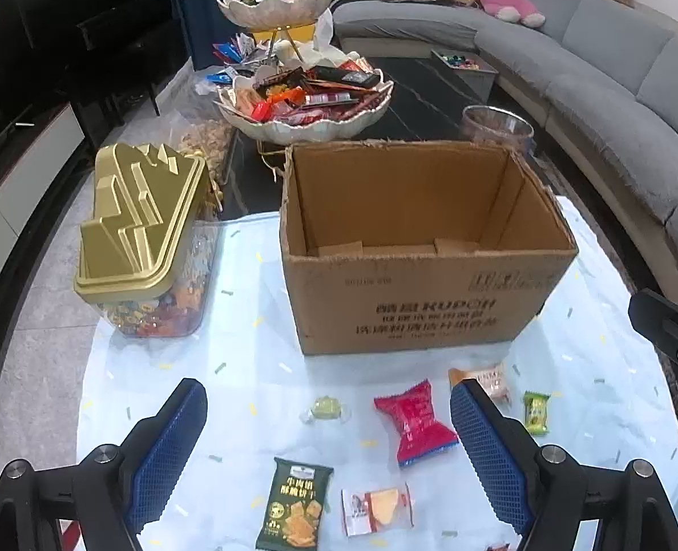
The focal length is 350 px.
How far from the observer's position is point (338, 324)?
0.294 metres

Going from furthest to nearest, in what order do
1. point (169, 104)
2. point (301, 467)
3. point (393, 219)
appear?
point (169, 104)
point (393, 219)
point (301, 467)

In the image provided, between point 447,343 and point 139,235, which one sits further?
point 447,343

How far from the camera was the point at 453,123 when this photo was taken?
2.139ft

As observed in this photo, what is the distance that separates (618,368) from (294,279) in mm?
394

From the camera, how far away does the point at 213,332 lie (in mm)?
367

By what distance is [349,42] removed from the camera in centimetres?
156.8

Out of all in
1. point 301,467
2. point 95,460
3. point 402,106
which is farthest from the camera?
point 402,106

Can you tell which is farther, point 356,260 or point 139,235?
point 139,235

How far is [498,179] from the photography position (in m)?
0.348

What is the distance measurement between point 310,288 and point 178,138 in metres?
0.376

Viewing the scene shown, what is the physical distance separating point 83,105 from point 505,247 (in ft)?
5.984

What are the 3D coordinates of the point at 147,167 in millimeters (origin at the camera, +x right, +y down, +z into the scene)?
(-195, -112, 310)

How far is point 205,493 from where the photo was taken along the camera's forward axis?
0.261 metres

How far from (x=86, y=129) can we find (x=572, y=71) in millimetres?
2136

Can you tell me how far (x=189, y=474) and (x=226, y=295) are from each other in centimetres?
20.8

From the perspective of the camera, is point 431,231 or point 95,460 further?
point 431,231

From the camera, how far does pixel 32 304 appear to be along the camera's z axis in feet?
2.948

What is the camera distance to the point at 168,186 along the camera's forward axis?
1.107ft

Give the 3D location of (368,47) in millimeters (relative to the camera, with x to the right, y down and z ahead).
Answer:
(167, -1218, 1579)

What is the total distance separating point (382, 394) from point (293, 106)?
41.3 centimetres

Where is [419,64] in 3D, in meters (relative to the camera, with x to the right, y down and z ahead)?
(0.244, -0.631, 0.894)

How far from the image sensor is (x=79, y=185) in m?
1.298
